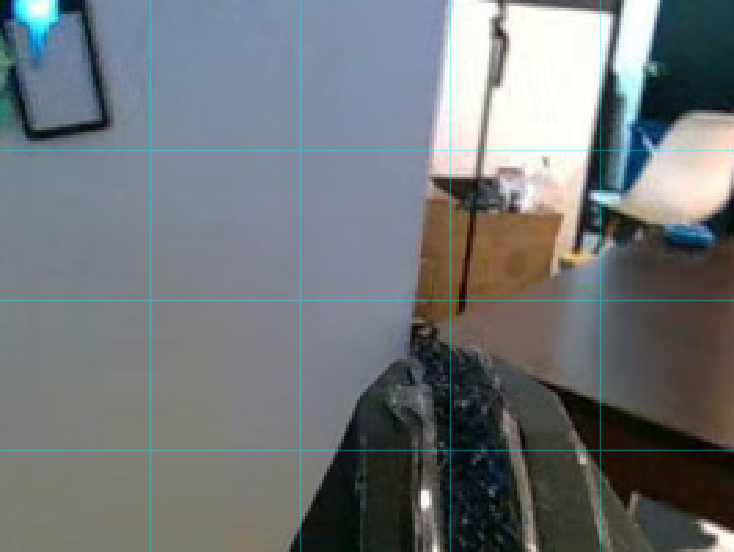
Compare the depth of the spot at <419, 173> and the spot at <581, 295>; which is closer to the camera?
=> The spot at <419, 173>.
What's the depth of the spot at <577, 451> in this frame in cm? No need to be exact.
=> 9 centimetres.
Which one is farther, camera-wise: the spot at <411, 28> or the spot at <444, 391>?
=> The spot at <411, 28>.
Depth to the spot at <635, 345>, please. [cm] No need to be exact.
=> 86 centimetres.
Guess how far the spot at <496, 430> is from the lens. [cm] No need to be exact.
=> 8 centimetres.
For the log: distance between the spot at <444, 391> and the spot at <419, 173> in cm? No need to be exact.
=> 62 centimetres.
